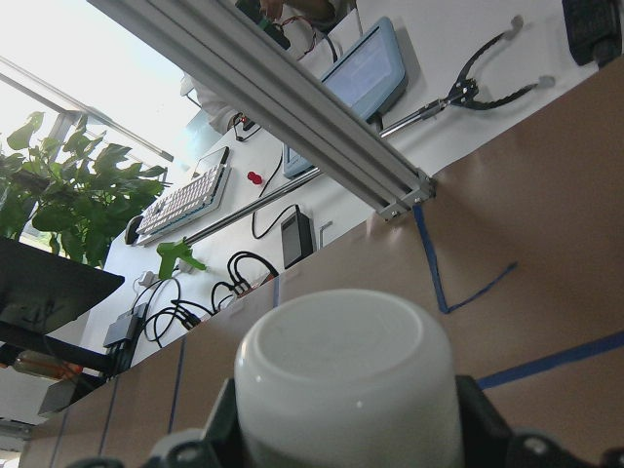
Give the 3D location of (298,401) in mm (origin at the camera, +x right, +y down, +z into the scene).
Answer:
(-3, 37, 100)

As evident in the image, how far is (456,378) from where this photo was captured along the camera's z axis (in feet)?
0.489

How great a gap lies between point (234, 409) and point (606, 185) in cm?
37.3

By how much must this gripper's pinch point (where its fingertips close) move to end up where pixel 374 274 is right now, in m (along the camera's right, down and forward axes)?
(0.058, -0.011, 0.363)

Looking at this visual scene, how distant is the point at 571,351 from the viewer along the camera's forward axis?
34.2 cm

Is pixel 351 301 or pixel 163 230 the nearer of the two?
pixel 351 301

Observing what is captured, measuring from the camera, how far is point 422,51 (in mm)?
772

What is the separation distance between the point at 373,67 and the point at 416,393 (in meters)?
0.775

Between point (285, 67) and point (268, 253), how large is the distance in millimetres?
506

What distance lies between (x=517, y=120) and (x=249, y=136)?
73.6cm

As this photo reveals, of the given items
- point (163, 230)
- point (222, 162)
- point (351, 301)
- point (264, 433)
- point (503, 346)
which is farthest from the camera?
point (163, 230)

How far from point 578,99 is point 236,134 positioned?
3.065ft

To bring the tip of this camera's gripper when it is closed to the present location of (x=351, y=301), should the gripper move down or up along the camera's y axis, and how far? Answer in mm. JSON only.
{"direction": "up", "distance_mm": 38}

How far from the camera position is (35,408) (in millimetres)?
1327

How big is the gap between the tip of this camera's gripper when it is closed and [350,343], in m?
0.055

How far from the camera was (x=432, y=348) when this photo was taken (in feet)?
0.366

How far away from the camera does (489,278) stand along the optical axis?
0.416 m

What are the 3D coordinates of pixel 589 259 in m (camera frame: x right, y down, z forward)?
(0.219, 0.021, 0.360)

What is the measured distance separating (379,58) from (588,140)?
1.557 feet

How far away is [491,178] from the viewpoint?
0.462m

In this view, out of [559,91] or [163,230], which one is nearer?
[559,91]

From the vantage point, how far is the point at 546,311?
0.368 meters

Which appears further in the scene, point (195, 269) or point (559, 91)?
point (195, 269)

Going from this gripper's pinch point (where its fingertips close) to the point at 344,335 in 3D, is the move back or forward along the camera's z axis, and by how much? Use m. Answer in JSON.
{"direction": "back", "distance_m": 0.043}

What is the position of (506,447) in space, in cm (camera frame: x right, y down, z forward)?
(4.7, 5.2, 11.1)

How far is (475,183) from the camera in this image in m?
0.473

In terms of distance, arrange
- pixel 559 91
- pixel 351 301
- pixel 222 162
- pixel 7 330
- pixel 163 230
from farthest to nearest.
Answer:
pixel 163 230, pixel 222 162, pixel 7 330, pixel 559 91, pixel 351 301
